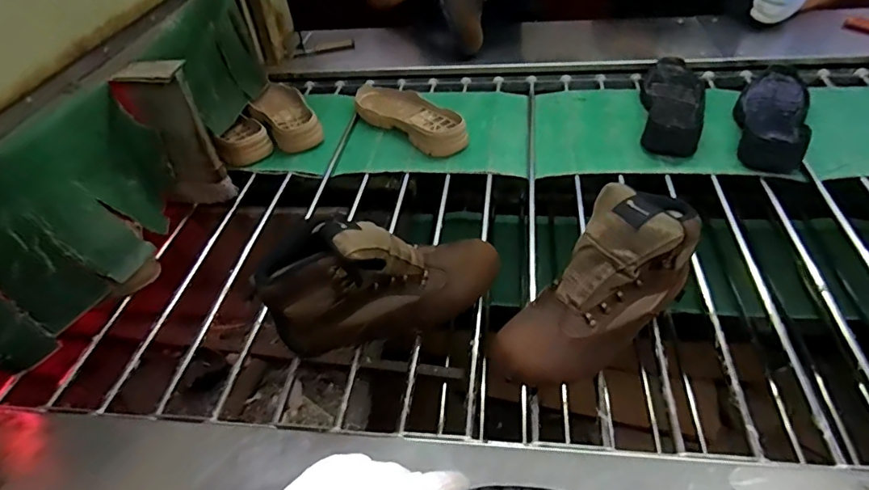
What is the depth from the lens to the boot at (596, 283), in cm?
54.4
